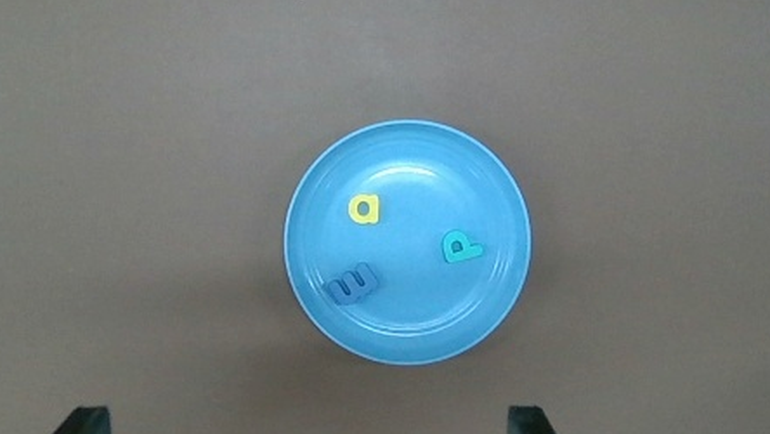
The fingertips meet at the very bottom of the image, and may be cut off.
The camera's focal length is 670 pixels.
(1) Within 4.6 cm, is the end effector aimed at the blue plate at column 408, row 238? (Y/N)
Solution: N
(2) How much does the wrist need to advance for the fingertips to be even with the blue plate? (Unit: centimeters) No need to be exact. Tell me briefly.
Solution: Around 39 cm forward.
